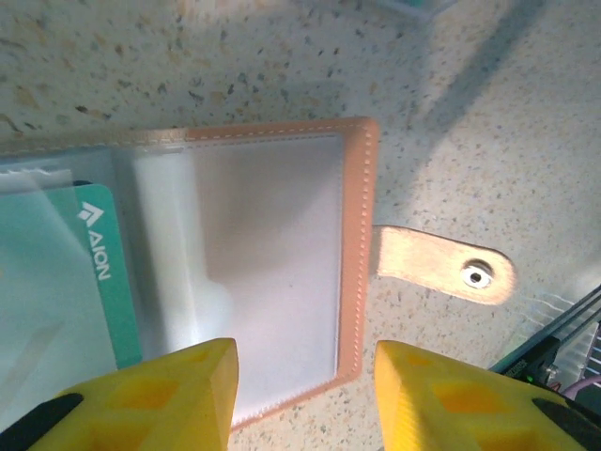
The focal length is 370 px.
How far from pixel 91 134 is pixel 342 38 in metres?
0.083

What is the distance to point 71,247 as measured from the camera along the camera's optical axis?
77mm

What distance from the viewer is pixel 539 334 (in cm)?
36.5

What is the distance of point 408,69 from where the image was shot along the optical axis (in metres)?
0.144

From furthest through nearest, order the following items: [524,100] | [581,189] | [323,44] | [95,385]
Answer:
[581,189]
[524,100]
[323,44]
[95,385]

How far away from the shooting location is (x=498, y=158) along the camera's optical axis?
20.9 centimetres

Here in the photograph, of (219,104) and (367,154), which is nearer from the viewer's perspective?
(219,104)

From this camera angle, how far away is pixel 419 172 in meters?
0.167

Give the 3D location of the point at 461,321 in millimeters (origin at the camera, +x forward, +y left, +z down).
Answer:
(243, -108, 65)

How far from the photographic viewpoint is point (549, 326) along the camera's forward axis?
0.379 m

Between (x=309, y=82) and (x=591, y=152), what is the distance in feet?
0.994

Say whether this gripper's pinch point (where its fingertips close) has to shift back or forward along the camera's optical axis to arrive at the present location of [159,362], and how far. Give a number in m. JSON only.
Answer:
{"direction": "back", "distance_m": 0.017}

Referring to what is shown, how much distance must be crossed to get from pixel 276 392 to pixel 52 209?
0.105 meters

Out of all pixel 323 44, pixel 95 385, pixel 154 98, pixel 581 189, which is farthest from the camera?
pixel 581 189

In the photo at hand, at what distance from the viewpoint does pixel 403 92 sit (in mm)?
146

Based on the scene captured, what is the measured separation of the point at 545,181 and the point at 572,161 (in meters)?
0.046

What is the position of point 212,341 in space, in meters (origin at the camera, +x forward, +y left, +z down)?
(0.086, 0.021, 0.028)

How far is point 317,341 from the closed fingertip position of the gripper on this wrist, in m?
0.055

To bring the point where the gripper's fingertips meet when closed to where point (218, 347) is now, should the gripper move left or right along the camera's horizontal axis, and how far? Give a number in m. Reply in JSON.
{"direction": "left", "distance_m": 0.020}

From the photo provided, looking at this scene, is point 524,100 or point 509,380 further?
point 524,100

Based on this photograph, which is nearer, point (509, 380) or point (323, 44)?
point (509, 380)

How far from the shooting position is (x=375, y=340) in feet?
0.611

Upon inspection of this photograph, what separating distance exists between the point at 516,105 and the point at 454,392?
19.1 centimetres

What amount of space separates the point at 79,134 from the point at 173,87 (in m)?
0.025

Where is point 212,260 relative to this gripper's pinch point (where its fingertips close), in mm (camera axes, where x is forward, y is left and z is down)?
(15, 27, -24)

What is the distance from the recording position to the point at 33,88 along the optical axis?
78mm

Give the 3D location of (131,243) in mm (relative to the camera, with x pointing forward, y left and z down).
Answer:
(92, 43, 5)
